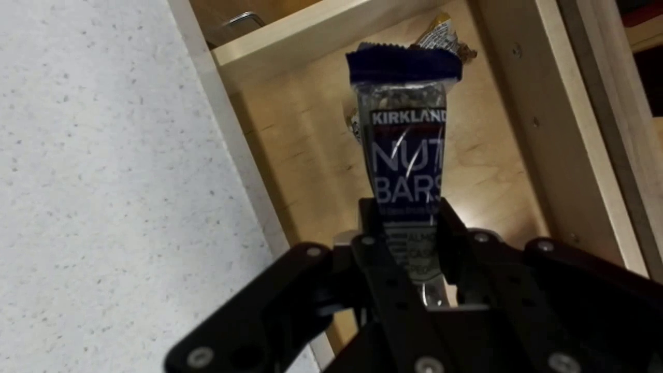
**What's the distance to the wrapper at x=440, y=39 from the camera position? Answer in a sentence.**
I'd say 310 mm.

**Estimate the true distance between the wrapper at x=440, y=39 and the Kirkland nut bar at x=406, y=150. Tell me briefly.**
Just about 209 mm.

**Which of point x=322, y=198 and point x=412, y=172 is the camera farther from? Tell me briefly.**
Point x=322, y=198, by depth.

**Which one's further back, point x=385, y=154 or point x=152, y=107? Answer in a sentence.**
Point x=152, y=107 is the more distant one.

